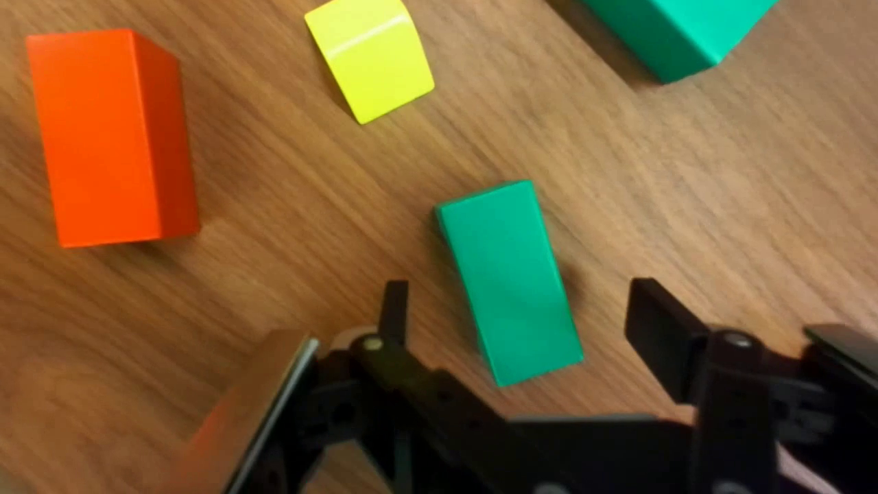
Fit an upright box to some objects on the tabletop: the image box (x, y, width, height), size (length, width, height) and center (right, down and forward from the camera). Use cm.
1. orange block: [27, 30, 173, 217]; [6.1, 3.1, 3.5]; [-10.3, -3.3, 16.8] cm

